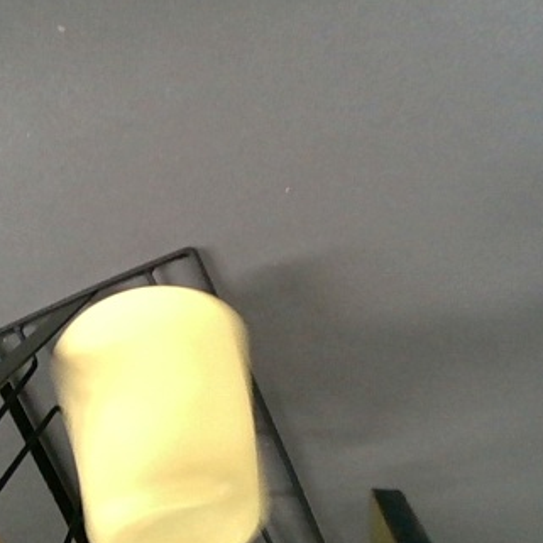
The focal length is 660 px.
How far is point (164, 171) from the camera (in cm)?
33.7
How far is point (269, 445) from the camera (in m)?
0.365
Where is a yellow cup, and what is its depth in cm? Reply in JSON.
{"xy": [161, 425], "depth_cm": 21.4}
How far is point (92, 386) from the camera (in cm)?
22.5
